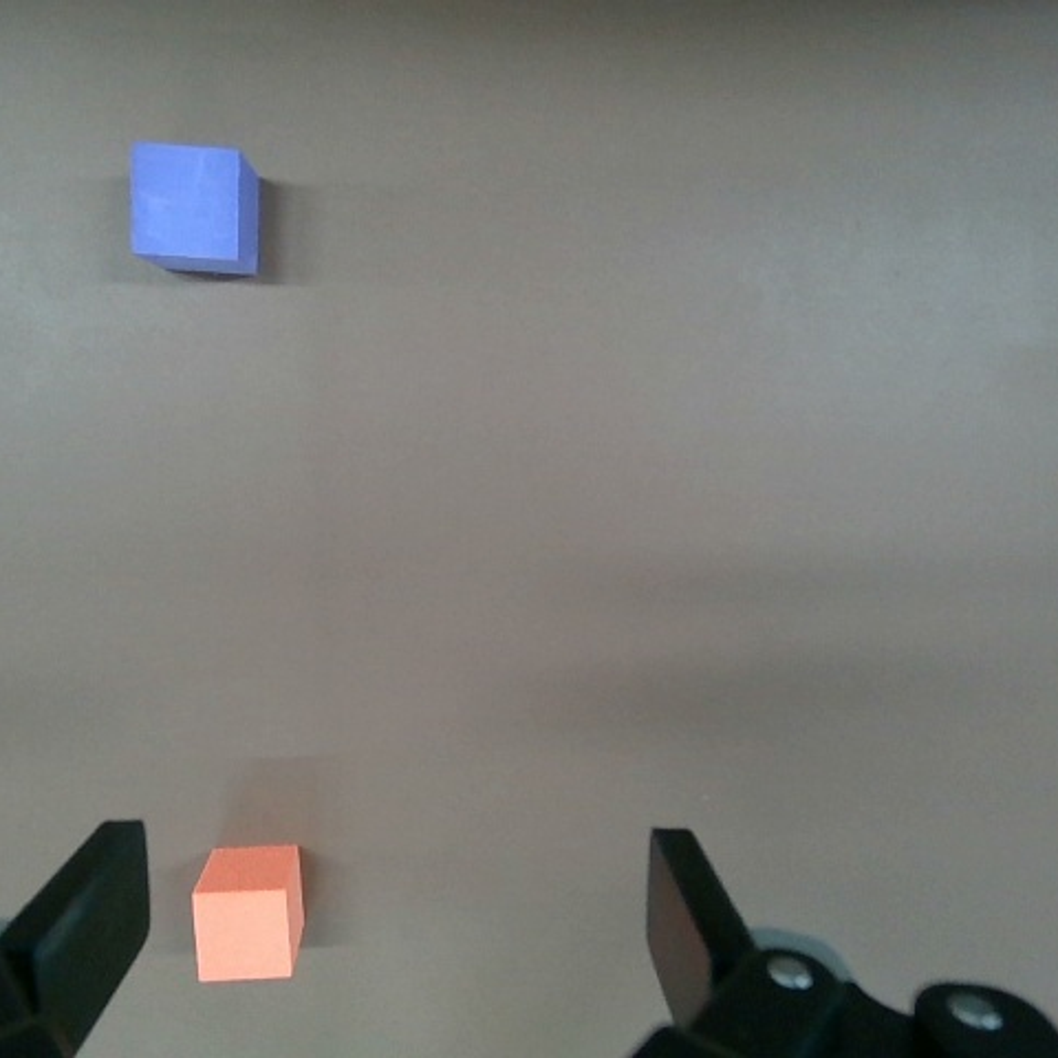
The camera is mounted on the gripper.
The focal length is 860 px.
[request] Could you estimate how far the blue block is from the camera?
[reply] 472 millimetres.
[request] the blue block how wide
[reply] 70 millimetres.
